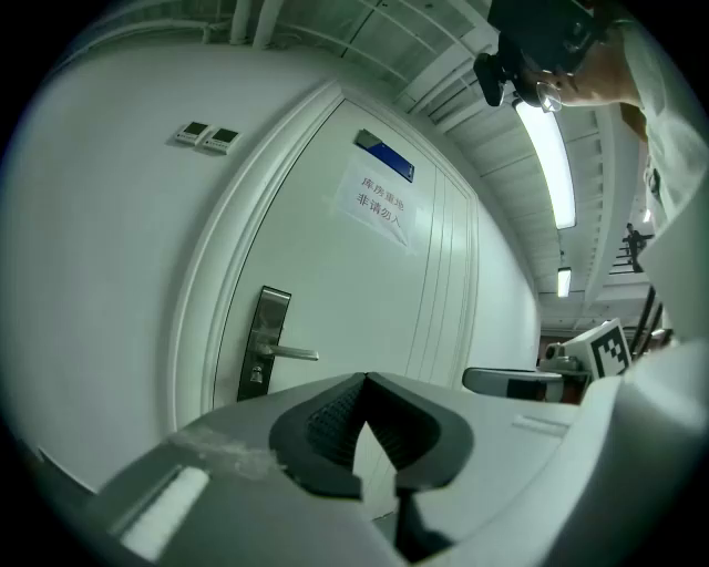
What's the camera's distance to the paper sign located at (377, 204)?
523 millimetres from the camera.
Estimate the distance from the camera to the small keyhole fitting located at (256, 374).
328 millimetres, roughly.
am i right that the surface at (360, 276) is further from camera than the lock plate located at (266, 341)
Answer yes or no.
yes
